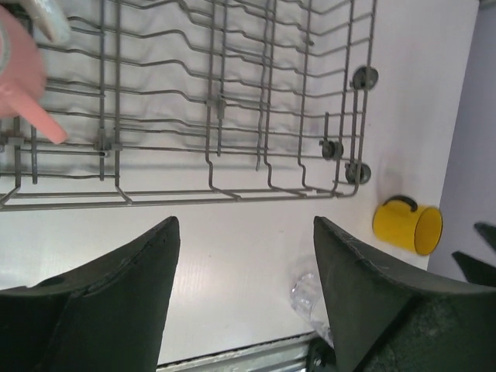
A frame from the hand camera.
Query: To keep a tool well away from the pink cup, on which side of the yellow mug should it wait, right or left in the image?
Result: Right
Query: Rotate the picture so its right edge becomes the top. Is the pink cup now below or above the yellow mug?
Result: Below
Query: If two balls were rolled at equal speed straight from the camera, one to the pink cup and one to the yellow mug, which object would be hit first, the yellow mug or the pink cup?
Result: The pink cup
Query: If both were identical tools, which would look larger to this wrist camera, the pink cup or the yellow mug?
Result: The pink cup
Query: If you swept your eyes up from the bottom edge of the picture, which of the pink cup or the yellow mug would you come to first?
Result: The yellow mug
